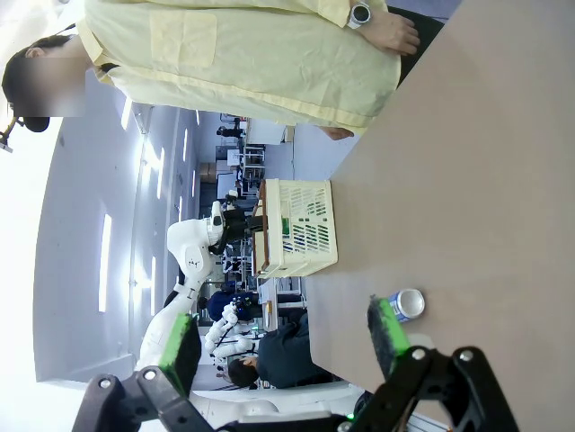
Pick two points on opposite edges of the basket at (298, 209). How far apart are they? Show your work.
Actual size ≈ 18.6 cm
Edges: (264, 229), (334, 230)
Apparent size = √((334 − 264)² + (230 − 229)²) = 70 px
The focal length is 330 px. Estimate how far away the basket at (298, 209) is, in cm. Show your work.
Depth = focal length × actual size ÷ apparent size = 330 × 18.6 ÷ 70 = 87.7 cm
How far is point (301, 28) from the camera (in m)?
0.529
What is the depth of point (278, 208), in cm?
82.5
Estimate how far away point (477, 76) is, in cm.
31.9
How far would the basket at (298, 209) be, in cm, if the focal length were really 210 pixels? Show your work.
Depth = focal length × actual size ÷ apparent size = 210 × 18.6 ÷ 70 = 55.8 cm
